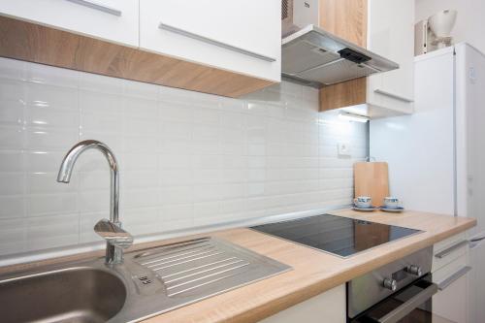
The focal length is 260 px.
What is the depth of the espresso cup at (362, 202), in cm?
167.3
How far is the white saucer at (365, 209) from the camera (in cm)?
166.6
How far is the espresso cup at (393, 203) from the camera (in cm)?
165.2
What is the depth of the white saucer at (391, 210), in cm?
163.6
